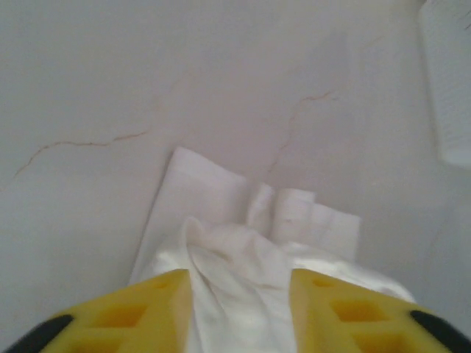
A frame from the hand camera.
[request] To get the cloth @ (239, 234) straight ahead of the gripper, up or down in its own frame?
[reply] down
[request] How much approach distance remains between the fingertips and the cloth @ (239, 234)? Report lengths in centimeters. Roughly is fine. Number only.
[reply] 9
